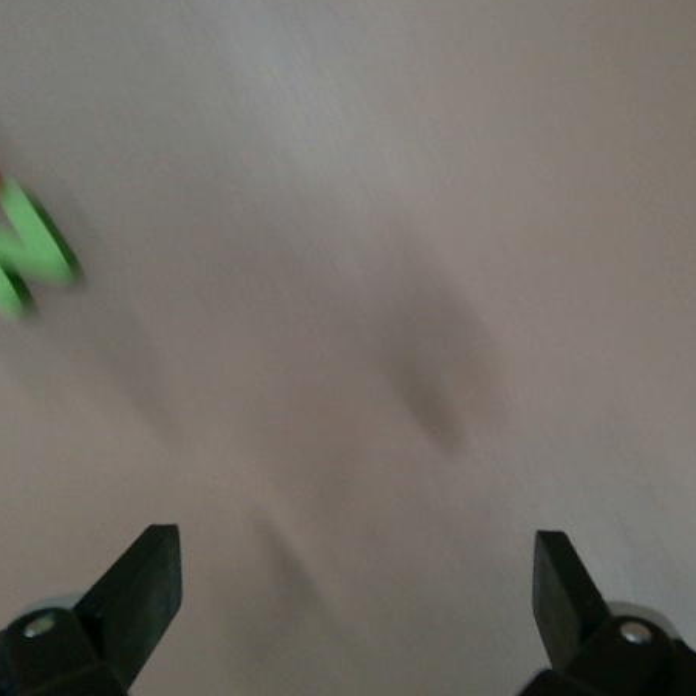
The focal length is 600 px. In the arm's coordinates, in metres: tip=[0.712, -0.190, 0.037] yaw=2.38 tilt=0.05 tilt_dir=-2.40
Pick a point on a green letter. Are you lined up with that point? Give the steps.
Green letter: pixel (0, 255)
Spot straight below the gripper: (366, 506)
Offset right in the picture ≈ -0.119 m
Offset up in the picture ≈ 0.088 m
Picture right, in the arm's axes = (cos(yaw), sin(yaw)) = (cos(2.38), sin(2.38)) = (-0.724, 0.690)
Picture up, in the arm's axes = (-sin(yaw), cos(yaw)) = (-0.690, -0.724)
Move = offset right × picture right + offset up × picture up = -0.119 × (-0.724, 0.690) + 0.088 × (-0.690, -0.724) = (0.025, -0.146) m
Target = tip + move = (0.712, -0.190) + (0.025, -0.146) = (0.737, -0.336) m
Distance to move = √(0.025² + (-0.146)²) = 0.148 m
Lined up (within 0.02 m)? 0.148 ≥ 0.02, so no
